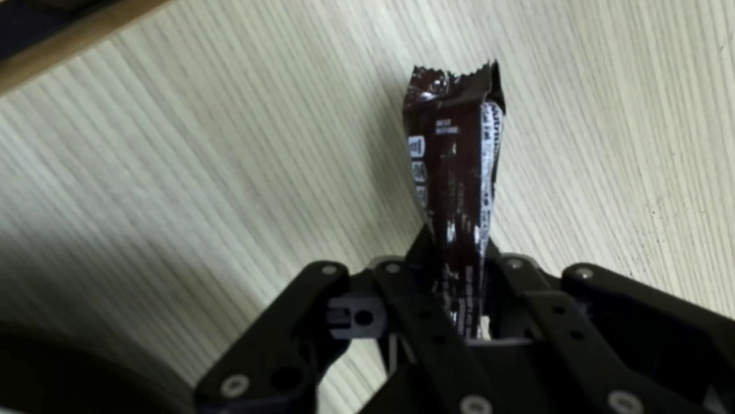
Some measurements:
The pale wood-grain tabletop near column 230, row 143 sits 163 mm from the camera.
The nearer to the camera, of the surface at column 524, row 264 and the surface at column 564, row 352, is the surface at column 564, row 352.
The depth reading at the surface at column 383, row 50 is 164 mm.
